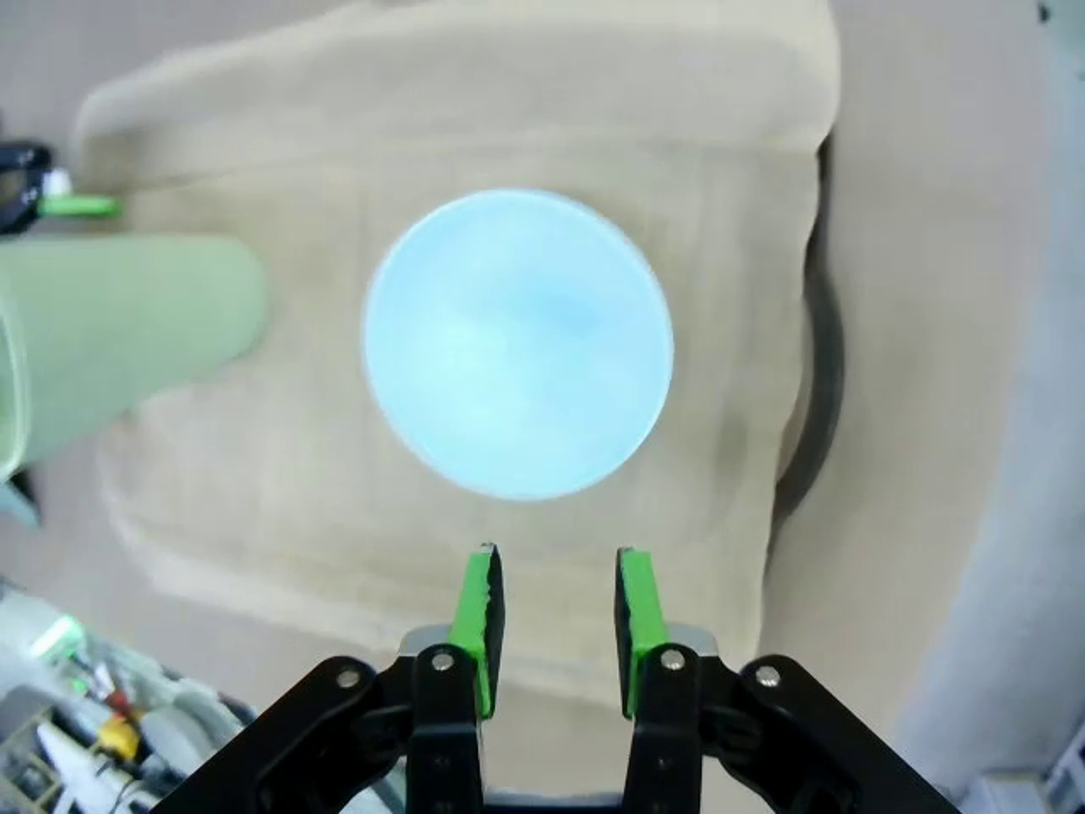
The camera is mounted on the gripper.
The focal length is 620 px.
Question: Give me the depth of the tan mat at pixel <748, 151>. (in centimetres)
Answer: Around 22.0 cm.

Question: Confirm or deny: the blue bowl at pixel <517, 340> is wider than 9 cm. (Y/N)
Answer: Y.

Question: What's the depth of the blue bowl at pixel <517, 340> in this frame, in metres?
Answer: Its depth is about 0.218 m.

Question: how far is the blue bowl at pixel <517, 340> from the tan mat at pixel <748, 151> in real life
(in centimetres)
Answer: Somewhere around 11.9 cm.

